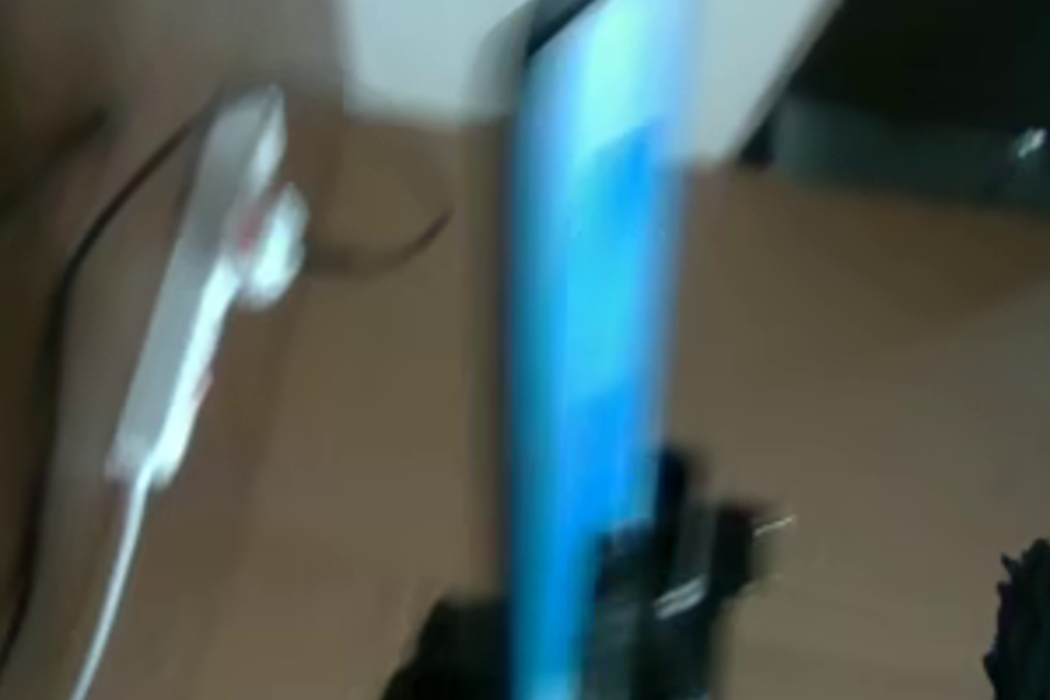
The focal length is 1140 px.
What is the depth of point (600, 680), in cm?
20.6
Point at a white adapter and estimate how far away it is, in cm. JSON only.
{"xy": [232, 264], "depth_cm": 58.7}
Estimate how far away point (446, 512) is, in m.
0.96
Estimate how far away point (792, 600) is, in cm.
93.9
